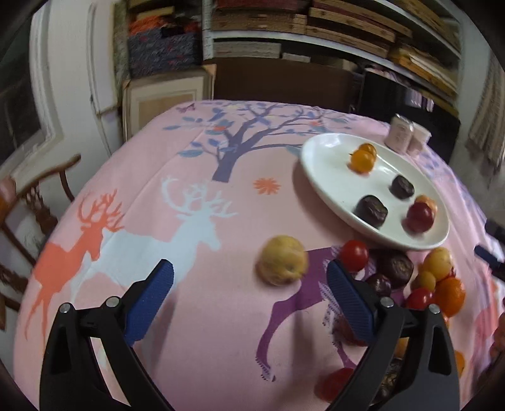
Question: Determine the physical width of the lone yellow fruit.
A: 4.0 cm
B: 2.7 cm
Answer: A

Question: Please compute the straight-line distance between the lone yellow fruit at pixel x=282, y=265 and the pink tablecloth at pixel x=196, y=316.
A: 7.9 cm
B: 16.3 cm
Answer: A

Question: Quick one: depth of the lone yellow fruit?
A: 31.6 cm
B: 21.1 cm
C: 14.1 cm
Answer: C

